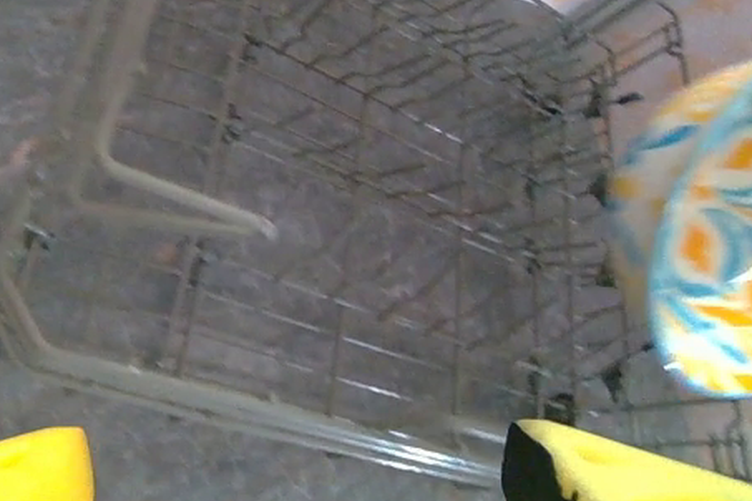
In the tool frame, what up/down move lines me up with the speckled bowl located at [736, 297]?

Down: 33 mm

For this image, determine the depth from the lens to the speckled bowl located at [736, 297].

191 mm

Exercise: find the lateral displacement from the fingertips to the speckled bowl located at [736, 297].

Right: 130 mm

